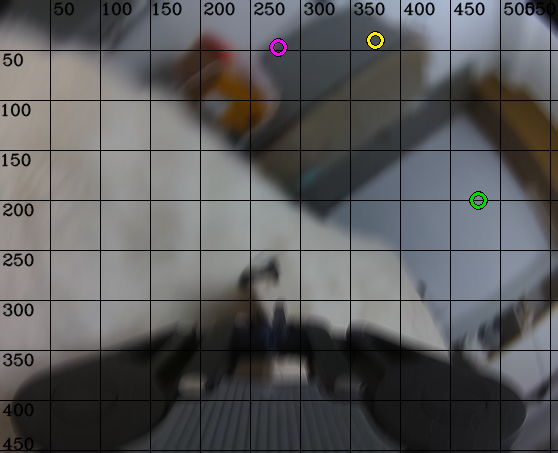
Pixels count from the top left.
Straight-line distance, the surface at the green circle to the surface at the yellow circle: 202 cm.
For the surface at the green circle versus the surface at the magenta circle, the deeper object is the surface at the green circle.
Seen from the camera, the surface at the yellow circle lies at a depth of 72 cm.
